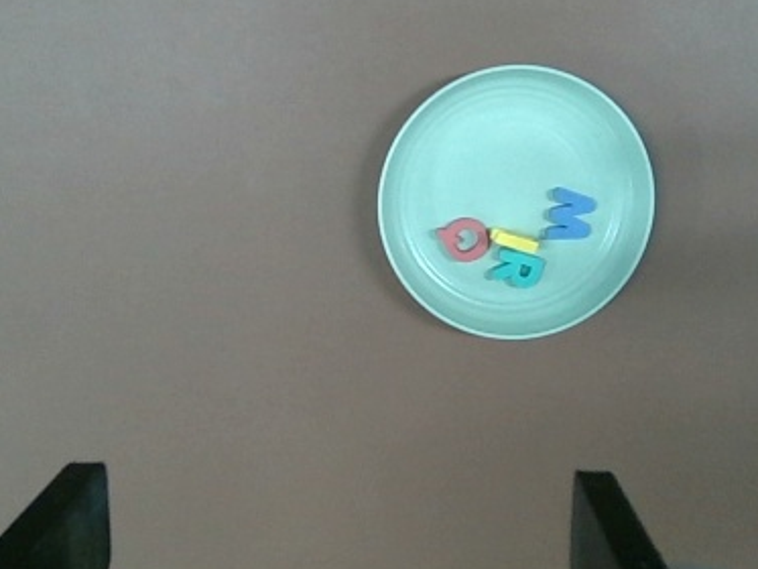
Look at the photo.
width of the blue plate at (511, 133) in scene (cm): 20
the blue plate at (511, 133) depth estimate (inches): 23
